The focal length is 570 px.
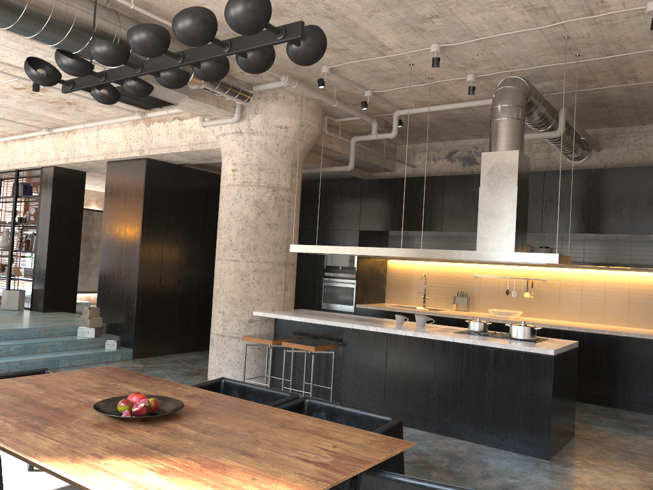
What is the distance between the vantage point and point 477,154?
9.33m

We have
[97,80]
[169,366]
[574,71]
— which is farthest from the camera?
[169,366]

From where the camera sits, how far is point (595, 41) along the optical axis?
208 inches

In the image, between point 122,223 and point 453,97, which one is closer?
point 453,97

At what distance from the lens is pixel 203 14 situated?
7.77 feet

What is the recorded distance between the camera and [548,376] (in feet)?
16.1

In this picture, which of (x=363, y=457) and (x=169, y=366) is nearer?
(x=363, y=457)

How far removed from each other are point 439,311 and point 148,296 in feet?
14.7

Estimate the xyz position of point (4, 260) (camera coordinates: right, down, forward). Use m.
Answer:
(-6.83, 0.33, 11.98)

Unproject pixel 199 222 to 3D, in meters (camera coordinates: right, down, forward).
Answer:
(-2.10, -0.38, 9.40)

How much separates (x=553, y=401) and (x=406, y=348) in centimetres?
144

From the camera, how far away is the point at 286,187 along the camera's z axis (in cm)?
723

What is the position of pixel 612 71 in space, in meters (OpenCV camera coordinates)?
(3.04, -1.84, 6.01)

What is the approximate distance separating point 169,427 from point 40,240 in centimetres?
858

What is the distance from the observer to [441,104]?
729 cm

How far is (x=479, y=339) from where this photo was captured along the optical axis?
209 inches

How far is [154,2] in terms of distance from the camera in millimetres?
5005

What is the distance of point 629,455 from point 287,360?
3745 mm

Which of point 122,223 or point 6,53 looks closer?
point 6,53

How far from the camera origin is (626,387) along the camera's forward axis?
697cm

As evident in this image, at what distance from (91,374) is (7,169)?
8639mm

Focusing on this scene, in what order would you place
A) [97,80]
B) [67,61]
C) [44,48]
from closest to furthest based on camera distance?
[67,61]
[97,80]
[44,48]

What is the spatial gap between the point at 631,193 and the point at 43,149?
30.6ft
